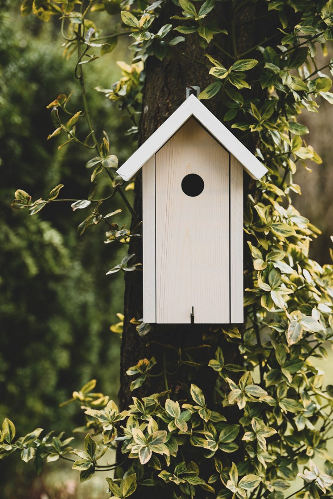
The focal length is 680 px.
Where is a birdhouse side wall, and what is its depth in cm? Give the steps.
Pixel: (149, 241)
Opposite edges: (149, 322), (151, 157)
Size in the image = √((151 − 149)² + (322 − 157)²) = 165 px
Physical size ≈ 23.4 cm
Depth = focal length × physical size ÷ size in the image = 680 × 23.4 ÷ 165 = 96.4 cm
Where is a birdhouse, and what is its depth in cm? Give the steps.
Pixel: (193, 217)
Opposite edges: (190, 95), (193, 320)
Size in the image = √((193 − 190)² + (320 − 95)²) = 225 px
Physical size ≈ 32.1 cm
Depth = focal length × physical size ÷ size in the image = 680 × 32.1 ÷ 225 = 97.0 cm
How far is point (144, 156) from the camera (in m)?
0.94
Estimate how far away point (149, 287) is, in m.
0.96
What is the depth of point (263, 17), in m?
1.02
